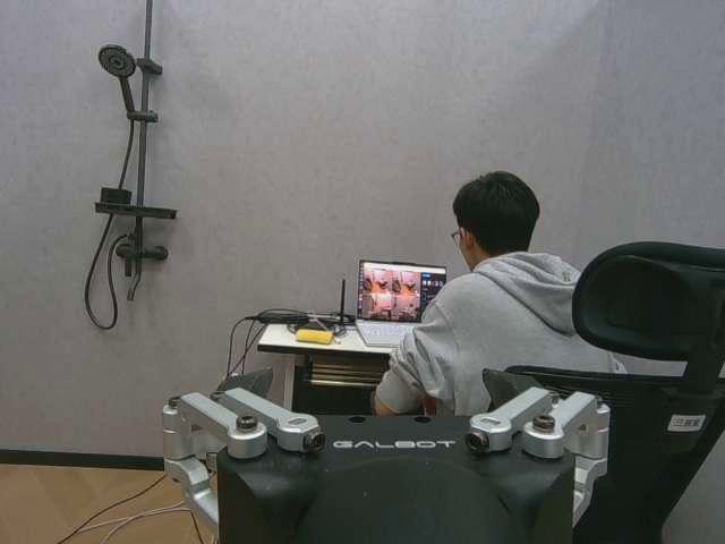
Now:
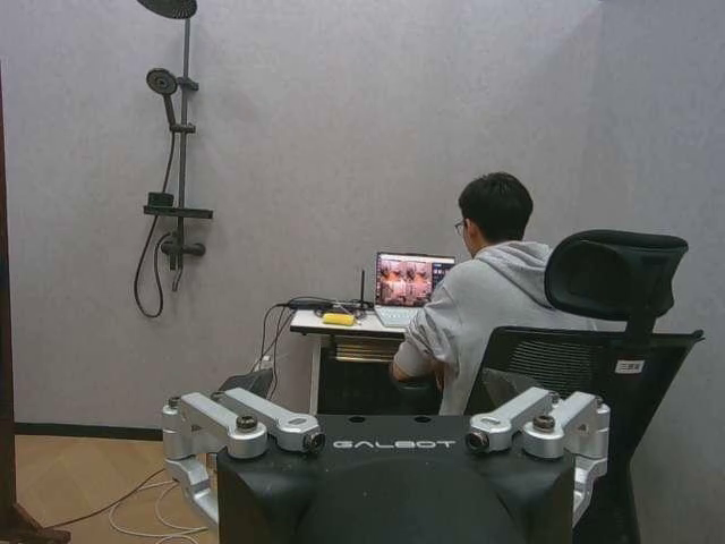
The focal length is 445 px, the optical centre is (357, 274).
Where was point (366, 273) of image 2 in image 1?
[347, 283]
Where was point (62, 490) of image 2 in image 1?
out of view
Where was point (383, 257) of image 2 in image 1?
[366, 266]
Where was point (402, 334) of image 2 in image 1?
[387, 357]
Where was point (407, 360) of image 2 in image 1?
[392, 395]
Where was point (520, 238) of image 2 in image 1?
[526, 249]
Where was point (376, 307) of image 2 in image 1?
[358, 322]
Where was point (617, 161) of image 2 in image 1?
[626, 164]
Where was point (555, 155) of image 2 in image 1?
[556, 158]
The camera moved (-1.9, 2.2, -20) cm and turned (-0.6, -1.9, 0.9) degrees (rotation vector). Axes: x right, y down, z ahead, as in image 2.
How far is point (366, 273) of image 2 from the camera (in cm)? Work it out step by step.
In image 1: (347, 283)
Lens distortion: small
Corrected for the turn = (347, 283) rotated by (0.6, 1.9, -0.9) degrees = (362, 278)
Parallax in y = 278 - 273 = 5 px, too small to triangulate
Depth by eye ≈ 204.9 cm
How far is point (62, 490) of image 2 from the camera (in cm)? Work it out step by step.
In image 1: out of view, so can't triangulate
Depth by eye ≈ 171.5 cm
